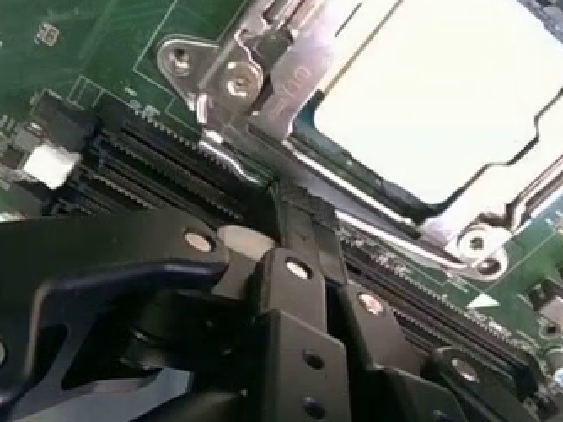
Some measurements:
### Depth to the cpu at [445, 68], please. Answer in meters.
Estimated at 0.136 meters.

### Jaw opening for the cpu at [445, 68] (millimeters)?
It measures about 44 millimeters.

